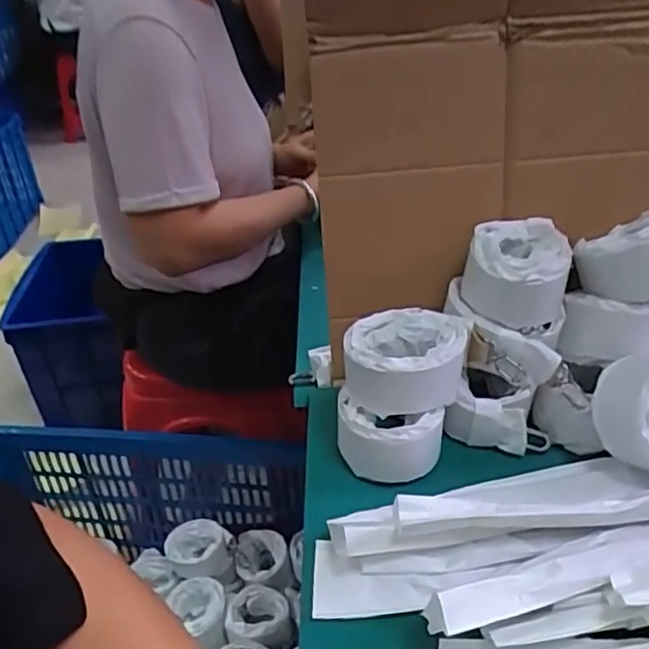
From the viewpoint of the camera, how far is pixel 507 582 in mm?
364

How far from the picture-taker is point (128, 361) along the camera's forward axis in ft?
3.628

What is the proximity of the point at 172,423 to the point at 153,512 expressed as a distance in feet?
0.586

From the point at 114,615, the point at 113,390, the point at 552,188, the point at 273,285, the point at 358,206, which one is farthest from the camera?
the point at 113,390

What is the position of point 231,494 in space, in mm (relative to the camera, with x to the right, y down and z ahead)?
(-162, 296, 1089)

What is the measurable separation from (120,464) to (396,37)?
2.788ft

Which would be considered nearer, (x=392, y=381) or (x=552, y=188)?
(x=392, y=381)

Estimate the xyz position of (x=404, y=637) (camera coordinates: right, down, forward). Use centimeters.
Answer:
(5.0, 19.8, 39.6)

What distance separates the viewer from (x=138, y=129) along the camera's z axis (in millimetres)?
804

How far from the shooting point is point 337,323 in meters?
0.602

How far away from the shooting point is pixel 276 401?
3.387 feet

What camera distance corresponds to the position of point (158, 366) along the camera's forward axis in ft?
3.455

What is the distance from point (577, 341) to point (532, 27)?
255mm

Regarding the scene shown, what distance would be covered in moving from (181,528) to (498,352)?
2.596 ft

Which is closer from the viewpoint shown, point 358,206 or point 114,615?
point 114,615

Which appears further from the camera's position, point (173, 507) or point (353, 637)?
point (173, 507)

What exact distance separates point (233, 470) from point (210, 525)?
0.119 meters

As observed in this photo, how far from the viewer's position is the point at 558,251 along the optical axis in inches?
19.59

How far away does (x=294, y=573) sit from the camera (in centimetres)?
100.4

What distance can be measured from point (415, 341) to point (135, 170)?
19.72 inches

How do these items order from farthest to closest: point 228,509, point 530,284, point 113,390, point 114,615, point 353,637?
point 113,390
point 228,509
point 530,284
point 353,637
point 114,615

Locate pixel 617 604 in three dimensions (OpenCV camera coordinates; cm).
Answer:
(16.9, 16.2, 36.1)

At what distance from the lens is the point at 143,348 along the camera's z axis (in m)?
1.053
